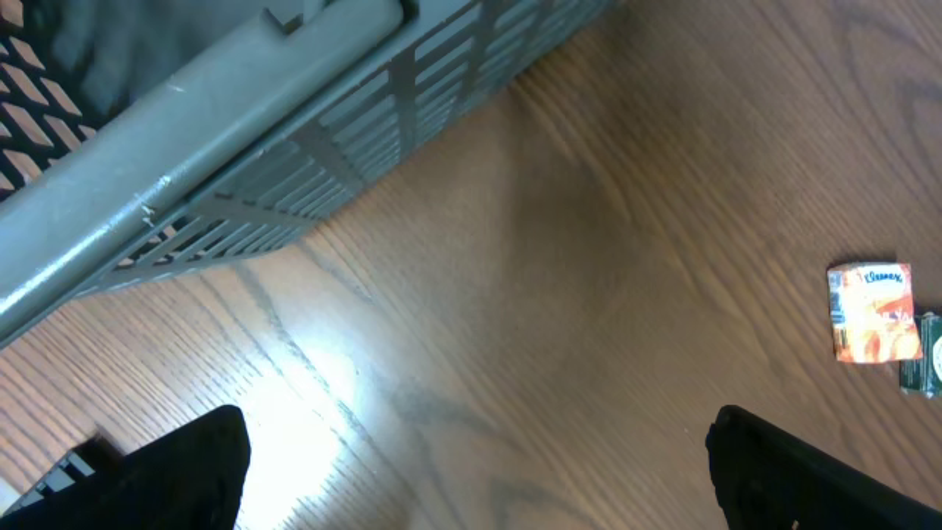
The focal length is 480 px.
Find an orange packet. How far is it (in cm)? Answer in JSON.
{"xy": [872, 286], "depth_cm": 35.5}
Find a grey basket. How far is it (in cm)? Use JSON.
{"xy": [253, 140], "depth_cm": 11.8}
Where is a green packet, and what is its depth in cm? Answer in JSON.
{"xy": [920, 370], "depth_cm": 37.0}
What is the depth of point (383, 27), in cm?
11.2
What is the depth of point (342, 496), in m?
0.346
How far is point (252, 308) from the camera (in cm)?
34.3
